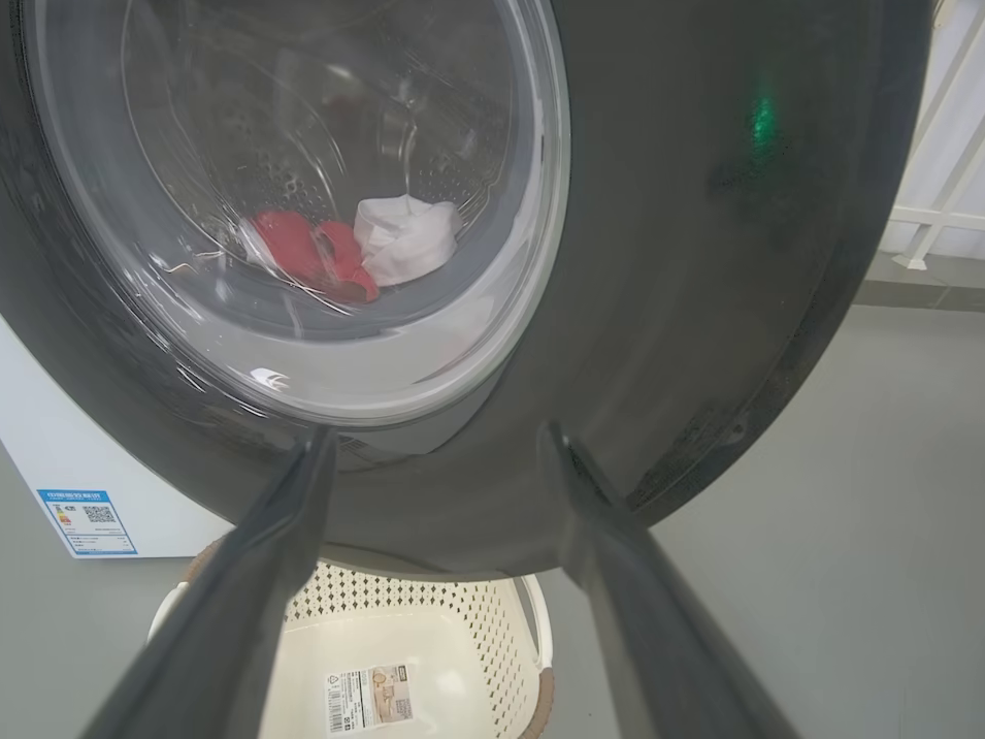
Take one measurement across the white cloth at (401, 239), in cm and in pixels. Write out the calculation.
Actual size ≈ 8.4 cm
Edges: (359, 244), (454, 234)
Apparent size = √((454 - 359)² + (244 - 234)²) = 96 px
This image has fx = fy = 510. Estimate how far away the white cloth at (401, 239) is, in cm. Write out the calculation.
Depth = focal length × actual size / apparent size = 510 × 8.4 / 96 = 44.6 cm
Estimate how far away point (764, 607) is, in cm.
55.4
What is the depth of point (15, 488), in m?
0.632
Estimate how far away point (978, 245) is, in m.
1.280
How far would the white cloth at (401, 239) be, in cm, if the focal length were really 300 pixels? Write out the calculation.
Depth = focal length × actual size / apparent size = 300 × 8.4 / 96 = 26.2 cm
